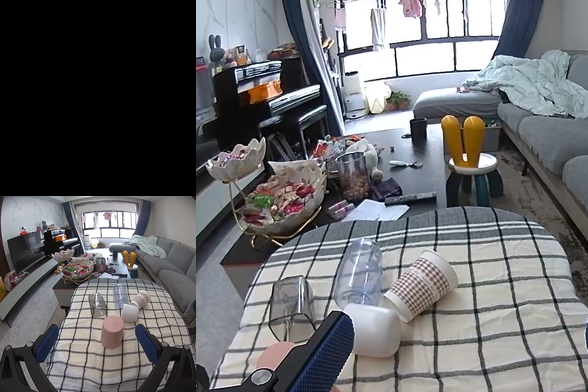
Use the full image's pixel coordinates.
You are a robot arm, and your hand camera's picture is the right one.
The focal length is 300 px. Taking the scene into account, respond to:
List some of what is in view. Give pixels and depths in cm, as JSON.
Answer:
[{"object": "white cup", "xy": [375, 329], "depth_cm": 33.0}]

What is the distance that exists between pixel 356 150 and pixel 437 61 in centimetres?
382.7

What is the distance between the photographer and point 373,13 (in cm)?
381.2

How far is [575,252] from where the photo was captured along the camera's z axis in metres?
1.108

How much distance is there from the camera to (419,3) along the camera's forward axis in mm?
3455

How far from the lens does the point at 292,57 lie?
309.8 centimetres

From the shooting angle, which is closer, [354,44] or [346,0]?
[346,0]

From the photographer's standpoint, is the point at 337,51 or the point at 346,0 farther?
the point at 337,51

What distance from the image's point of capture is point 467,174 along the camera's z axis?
57.57 inches

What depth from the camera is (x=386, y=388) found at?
0.304 metres

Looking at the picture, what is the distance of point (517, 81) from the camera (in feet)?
7.224

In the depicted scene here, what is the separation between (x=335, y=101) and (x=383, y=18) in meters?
1.612

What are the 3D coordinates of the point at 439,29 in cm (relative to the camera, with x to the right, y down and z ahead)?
(57.0, -257.6, 409.2)

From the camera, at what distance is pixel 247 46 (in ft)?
8.606

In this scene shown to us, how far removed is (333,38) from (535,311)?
4570 mm

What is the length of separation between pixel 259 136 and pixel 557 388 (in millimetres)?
2585

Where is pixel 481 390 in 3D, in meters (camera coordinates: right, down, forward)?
(0.090, 0.218, 0.276)

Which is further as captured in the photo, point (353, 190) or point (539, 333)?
point (353, 190)
